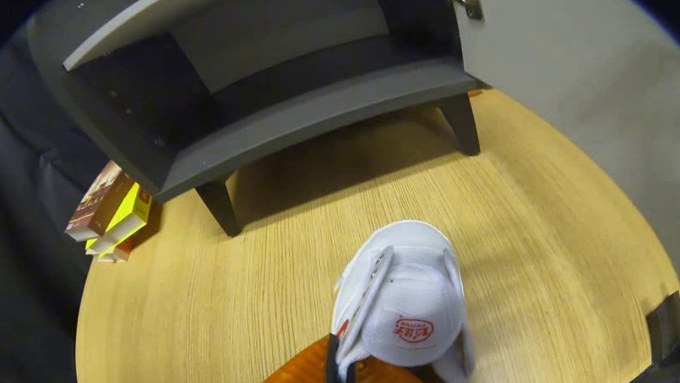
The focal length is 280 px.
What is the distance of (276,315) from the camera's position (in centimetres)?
25.2

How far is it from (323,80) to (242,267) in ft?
0.909

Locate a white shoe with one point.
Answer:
(404, 308)

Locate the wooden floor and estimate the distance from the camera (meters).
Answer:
[216, 316], 0.271 meters

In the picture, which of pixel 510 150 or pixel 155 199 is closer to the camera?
pixel 155 199

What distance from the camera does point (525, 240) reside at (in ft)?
0.730

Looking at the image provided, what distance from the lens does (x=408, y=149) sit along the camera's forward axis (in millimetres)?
356

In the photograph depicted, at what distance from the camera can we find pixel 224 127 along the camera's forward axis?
309 mm

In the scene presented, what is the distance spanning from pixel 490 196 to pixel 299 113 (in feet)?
0.728

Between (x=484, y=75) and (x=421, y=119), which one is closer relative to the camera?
(x=484, y=75)

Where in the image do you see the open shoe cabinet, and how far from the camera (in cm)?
(267,63), 45.4 cm

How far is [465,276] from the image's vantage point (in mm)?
222

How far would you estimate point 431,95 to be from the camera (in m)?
0.236

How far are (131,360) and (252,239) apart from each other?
1.046ft

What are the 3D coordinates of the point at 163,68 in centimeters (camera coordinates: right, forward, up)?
(-26.0, 31.2, 22.3)

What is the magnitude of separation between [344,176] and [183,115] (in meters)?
0.258

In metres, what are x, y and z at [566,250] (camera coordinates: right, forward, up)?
(0.224, 0.199, -0.057)

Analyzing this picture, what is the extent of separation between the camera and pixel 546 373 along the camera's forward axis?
5.14 inches

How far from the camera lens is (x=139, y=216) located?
0.386 meters
